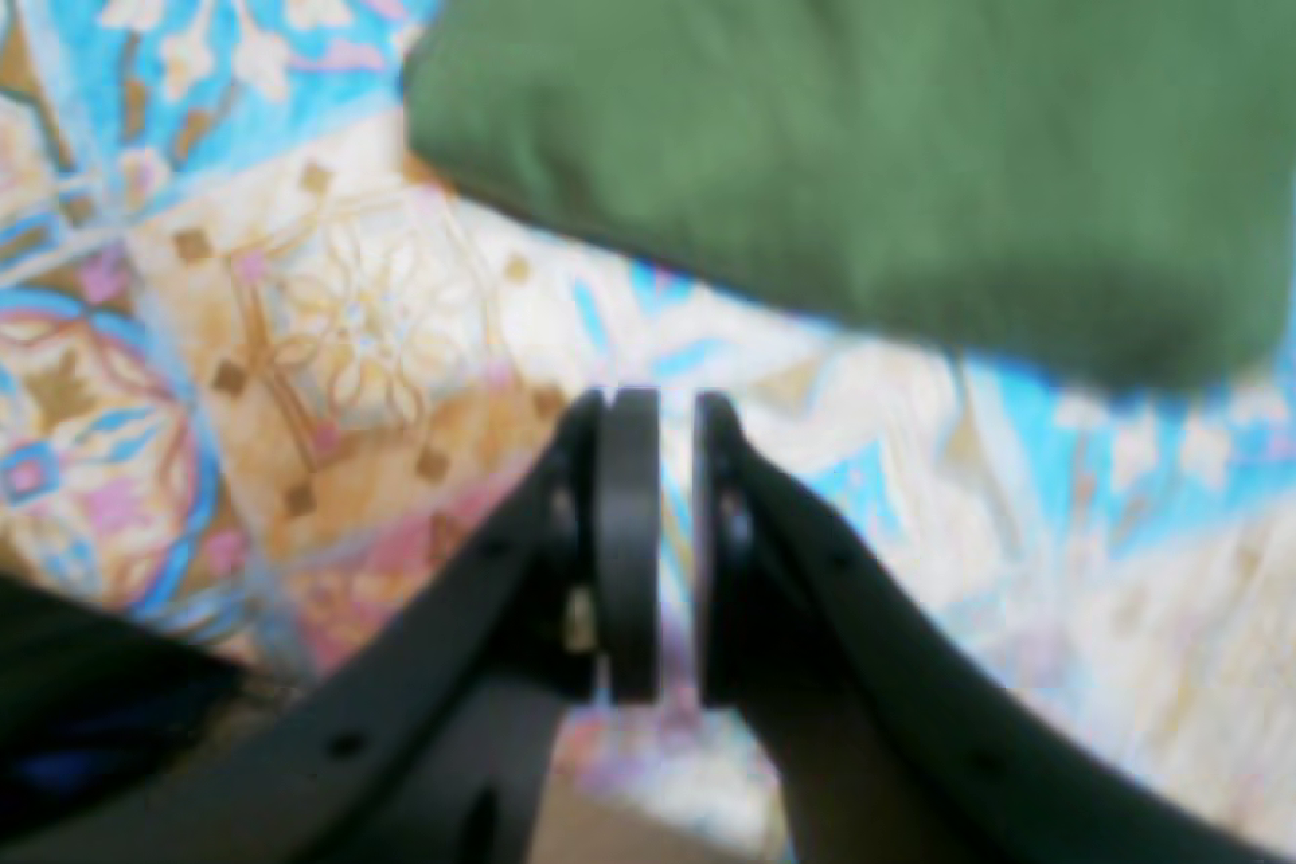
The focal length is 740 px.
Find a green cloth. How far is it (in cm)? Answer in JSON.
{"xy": [968, 172], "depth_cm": 17.3}
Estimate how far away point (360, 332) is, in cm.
17.1
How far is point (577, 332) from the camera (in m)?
0.173
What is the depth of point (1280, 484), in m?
0.180
